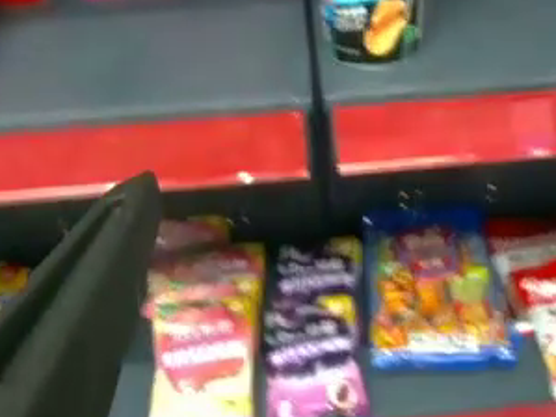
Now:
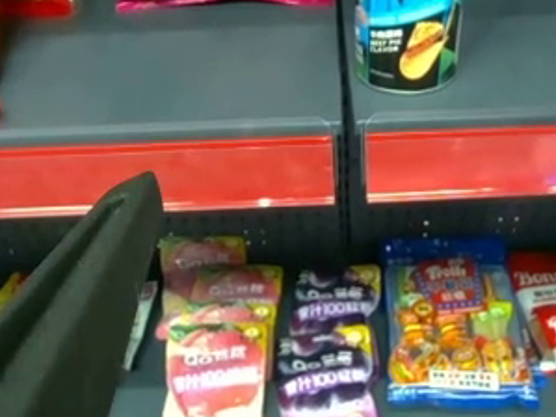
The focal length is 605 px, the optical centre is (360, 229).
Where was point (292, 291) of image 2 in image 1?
[274, 265]
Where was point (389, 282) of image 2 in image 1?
[369, 252]
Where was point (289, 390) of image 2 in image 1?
[275, 360]
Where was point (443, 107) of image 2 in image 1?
[409, 80]
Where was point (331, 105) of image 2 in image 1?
[302, 83]
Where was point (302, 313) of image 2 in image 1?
[284, 286]
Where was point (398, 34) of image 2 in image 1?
[362, 11]
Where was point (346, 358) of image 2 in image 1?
[329, 327]
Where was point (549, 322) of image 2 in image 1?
[523, 285]
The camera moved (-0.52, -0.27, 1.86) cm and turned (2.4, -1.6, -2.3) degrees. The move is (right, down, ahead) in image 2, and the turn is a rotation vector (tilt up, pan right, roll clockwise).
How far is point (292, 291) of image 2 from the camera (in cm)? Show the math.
Match in image 1: (274, 265)
Lens distortion: small
Without the rotation = (274, 265) rotated by (-2.4, 1.6, 2.3) degrees = (289, 287)
Parallax in y = 287 - 291 = -4 px, too small to triangulate
Depth ≈ 77.8 cm
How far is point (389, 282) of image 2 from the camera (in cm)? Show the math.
Match in image 1: (369, 252)
Lens distortion: small
Without the rotation = (369, 252) rotated by (-2.4, 1.6, 2.3) degrees = (385, 278)
Parallax in x = 385 - 389 = -4 px, too small to triangulate
Depth ≈ 75.0 cm
